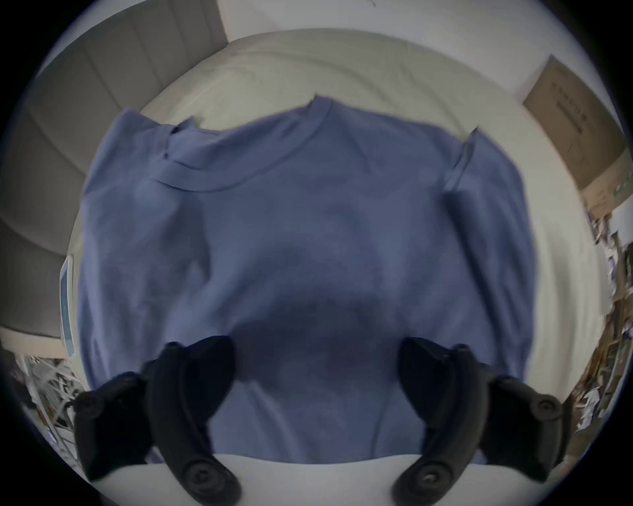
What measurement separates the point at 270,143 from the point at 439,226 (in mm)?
173

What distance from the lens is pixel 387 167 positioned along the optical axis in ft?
0.514

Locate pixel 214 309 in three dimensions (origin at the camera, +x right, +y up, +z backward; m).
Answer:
(-0.079, -0.043, -0.127)

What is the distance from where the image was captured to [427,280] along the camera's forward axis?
0.132 m

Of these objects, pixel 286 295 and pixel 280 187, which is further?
pixel 280 187

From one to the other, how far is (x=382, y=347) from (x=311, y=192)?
13.6 centimetres

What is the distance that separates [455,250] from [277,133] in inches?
7.49

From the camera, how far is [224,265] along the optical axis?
0.443 feet

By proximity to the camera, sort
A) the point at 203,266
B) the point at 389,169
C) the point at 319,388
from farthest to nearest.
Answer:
1. the point at 389,169
2. the point at 203,266
3. the point at 319,388

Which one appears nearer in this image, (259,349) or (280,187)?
(259,349)

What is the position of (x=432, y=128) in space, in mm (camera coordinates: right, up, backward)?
(112, 122, -133)

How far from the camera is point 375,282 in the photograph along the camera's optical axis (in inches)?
5.25

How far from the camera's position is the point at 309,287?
13.3 cm

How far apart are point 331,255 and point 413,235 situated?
0.231ft

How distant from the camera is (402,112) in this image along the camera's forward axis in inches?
5.53

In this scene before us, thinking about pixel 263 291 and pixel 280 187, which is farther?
pixel 280 187

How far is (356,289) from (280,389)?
0.096m

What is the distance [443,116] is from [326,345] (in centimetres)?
26.4

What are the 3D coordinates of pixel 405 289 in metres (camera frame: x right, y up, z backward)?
(0.068, -0.027, -0.131)

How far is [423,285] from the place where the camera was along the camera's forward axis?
5.19 inches

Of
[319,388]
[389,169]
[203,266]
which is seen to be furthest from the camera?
[389,169]

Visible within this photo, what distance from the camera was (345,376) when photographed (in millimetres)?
119

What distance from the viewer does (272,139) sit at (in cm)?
14.9
